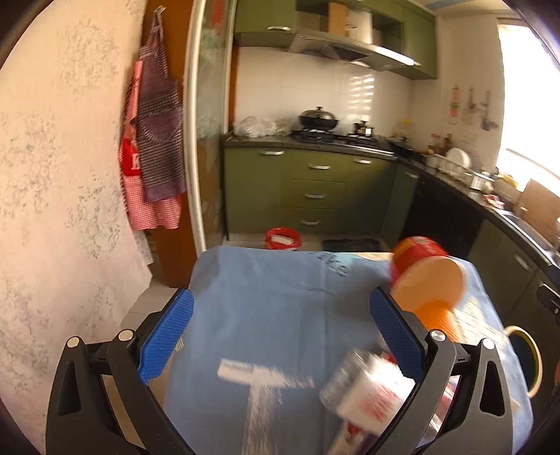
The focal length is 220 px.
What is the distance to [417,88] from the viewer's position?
1431mm

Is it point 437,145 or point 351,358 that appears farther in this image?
point 437,145

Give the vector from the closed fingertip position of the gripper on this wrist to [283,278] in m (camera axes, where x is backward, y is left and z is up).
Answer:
(-0.233, -0.011, -0.046)

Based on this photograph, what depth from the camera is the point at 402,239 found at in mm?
1384

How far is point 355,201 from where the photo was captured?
1556 millimetres

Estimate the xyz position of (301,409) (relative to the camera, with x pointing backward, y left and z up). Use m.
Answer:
(-0.185, -0.027, -0.208)

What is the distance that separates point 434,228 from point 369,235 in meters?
0.70

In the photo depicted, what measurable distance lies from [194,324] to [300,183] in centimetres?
131.2

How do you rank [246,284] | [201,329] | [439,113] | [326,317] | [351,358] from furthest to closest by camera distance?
1. [439,113]
2. [246,284]
3. [326,317]
4. [201,329]
5. [351,358]

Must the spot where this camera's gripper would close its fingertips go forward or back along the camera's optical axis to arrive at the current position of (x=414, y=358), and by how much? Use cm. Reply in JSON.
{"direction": "back", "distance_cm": 7.2}

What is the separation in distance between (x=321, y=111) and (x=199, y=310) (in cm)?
156.3

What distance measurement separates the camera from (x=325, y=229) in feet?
5.45

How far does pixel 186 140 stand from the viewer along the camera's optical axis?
27.36 inches

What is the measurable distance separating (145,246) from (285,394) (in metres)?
1.06

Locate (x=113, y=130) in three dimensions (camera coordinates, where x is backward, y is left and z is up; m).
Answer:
(-0.593, 0.645, 0.396)

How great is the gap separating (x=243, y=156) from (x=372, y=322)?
129.1 cm

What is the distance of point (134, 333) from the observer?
0.210 feet

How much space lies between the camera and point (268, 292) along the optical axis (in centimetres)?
33.9

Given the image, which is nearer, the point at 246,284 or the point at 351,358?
the point at 351,358

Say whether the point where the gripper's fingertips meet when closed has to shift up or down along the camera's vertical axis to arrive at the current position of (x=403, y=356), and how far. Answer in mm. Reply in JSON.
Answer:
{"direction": "down", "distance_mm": 17}

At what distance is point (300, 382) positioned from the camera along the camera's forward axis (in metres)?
0.22

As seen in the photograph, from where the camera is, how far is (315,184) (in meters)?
1.48

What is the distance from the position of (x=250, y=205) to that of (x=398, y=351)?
1.51 metres

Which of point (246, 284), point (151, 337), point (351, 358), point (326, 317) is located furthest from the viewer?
point (246, 284)

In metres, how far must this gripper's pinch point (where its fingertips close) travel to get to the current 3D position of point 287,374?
0.17

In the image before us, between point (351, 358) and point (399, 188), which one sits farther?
point (399, 188)

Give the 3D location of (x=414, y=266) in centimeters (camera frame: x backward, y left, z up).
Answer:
(-24.8, -18.6, -4.9)
